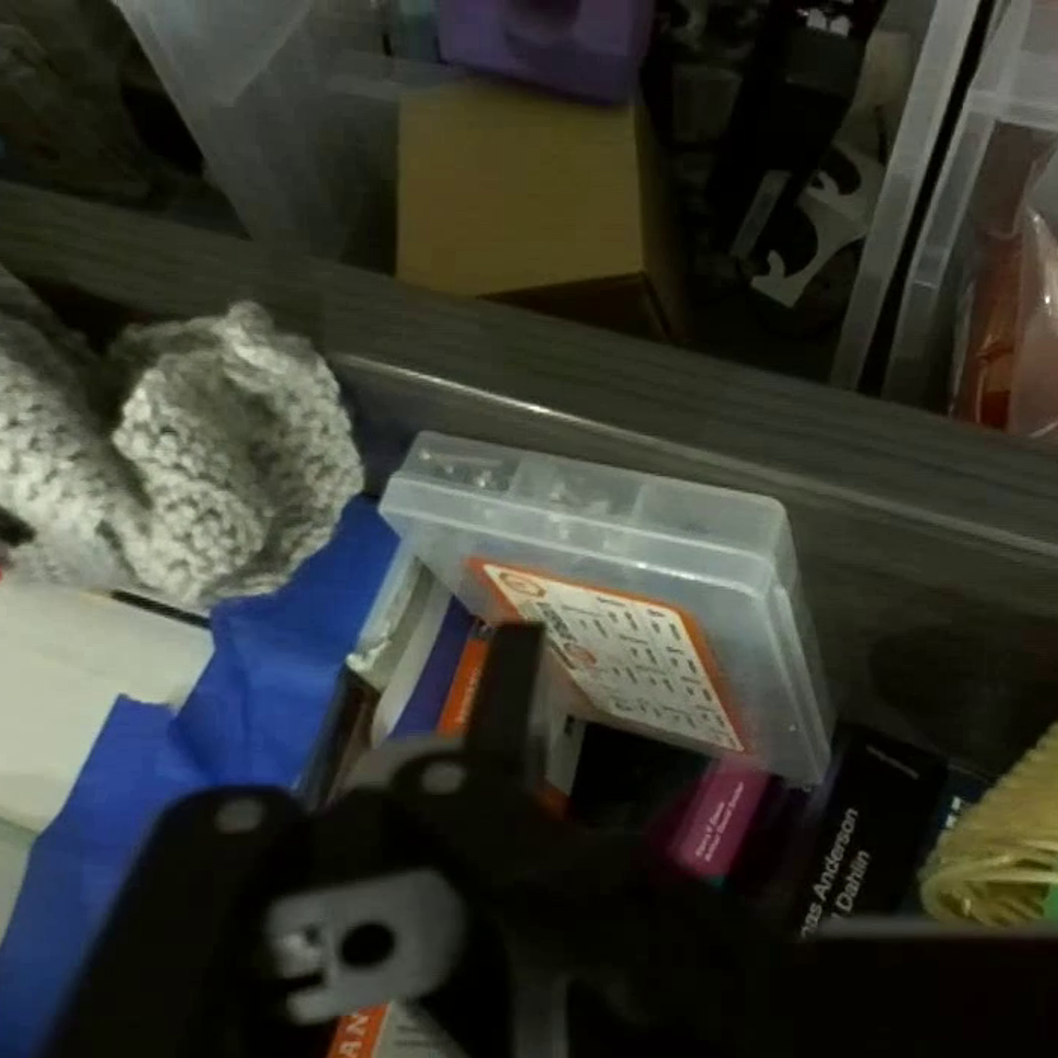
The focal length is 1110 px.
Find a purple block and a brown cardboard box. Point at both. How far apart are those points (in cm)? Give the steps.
Purple block: at (558, 43), depth: about 41.0 cm
Brown cardboard box: at (537, 224), depth: about 42.9 cm
Gap across the image: about 6.2 cm
Depth gap = 42.9 - 41.0 = 1.9 cm
Straight-line distance = sqrt(gap across the image^2 + depth gap^2) = sqrt(6.2^2 + 1.9^2) = 6.5 cm
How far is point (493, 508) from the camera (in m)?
0.261
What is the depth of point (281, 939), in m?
0.097
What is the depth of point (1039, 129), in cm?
37.9
